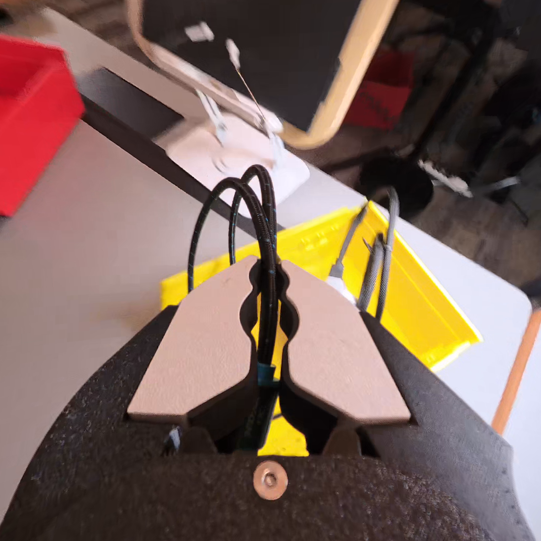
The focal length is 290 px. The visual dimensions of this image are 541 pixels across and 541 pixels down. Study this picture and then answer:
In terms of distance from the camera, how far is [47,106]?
18.59 inches

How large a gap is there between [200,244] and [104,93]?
16.48 inches

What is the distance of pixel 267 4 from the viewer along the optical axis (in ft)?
0.998

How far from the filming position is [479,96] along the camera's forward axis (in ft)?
6.369

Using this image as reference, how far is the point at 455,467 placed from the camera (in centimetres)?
5.4

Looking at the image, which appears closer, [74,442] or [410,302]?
[74,442]

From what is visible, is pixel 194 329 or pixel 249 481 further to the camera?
pixel 194 329

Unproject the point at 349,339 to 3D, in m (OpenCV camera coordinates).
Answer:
(0.023, 0.021, 0.083)

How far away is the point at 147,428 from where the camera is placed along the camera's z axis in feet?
0.195

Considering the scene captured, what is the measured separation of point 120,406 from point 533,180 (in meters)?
2.165

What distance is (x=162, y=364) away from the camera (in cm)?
7.4

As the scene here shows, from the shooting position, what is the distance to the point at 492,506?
0.160 ft

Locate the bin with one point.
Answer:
(410,292)

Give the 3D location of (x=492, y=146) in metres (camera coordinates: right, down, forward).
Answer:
(1.206, -0.664, 1.586)

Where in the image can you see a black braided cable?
(264,219)

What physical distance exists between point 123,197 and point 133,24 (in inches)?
9.28

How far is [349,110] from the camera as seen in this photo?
162.3 centimetres

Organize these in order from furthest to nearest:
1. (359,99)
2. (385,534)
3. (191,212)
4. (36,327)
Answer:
(359,99), (191,212), (36,327), (385,534)

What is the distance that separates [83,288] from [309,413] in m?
0.430
